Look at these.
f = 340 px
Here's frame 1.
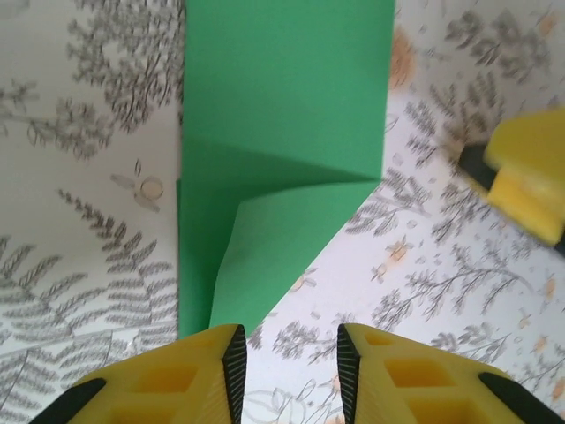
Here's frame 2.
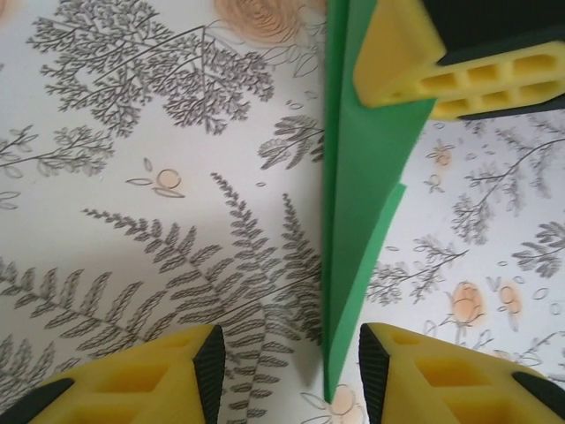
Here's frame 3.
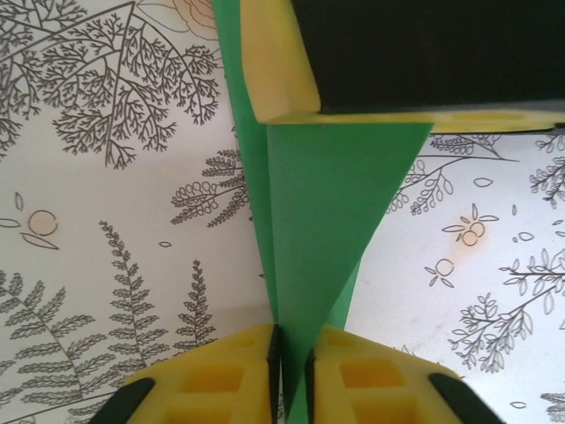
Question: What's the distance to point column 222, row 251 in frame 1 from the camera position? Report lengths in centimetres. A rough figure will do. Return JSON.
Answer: {"estimate_cm": 14}

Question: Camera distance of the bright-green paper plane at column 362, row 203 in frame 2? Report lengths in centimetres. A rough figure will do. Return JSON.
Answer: {"estimate_cm": 12}

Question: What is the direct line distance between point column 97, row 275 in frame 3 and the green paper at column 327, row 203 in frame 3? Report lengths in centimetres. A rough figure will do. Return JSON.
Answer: {"estimate_cm": 7}

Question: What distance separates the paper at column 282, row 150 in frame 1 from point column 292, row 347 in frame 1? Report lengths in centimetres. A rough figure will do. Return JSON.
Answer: {"estimate_cm": 9}

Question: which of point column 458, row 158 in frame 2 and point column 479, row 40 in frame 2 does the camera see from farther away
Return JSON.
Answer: {"estimate": "point column 458, row 158 in frame 2"}

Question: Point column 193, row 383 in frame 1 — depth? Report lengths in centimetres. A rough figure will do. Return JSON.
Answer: {"estimate_cm": 6}

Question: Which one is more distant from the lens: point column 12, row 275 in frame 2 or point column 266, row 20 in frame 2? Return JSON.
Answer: {"estimate": "point column 266, row 20 in frame 2"}

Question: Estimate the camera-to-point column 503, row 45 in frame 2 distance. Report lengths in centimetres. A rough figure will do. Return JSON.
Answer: {"estimate_cm": 8}

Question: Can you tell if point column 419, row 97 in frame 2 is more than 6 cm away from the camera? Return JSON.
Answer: {"estimate": true}

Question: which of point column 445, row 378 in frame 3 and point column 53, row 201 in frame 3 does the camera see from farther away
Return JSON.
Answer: {"estimate": "point column 53, row 201 in frame 3"}

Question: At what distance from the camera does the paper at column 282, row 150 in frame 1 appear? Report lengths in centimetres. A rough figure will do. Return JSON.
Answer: {"estimate_cm": 14}

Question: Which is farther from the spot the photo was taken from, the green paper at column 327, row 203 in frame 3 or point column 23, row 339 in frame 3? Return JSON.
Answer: {"estimate": "point column 23, row 339 in frame 3"}

